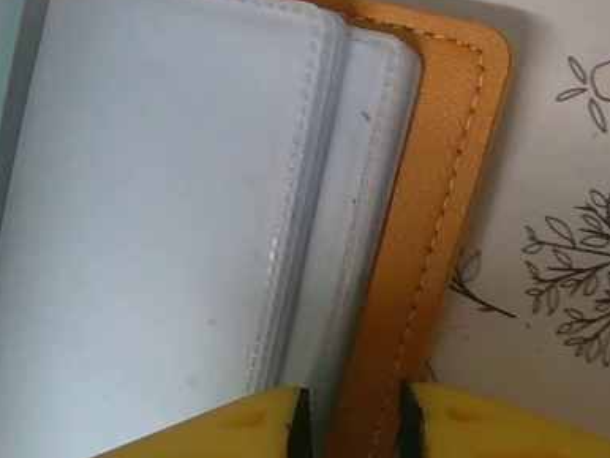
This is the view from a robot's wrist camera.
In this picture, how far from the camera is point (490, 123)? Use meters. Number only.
0.08
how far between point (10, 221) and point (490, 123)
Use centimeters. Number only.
8
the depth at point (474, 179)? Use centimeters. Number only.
9
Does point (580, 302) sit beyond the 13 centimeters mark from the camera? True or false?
false
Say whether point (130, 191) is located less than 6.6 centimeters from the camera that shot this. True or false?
false
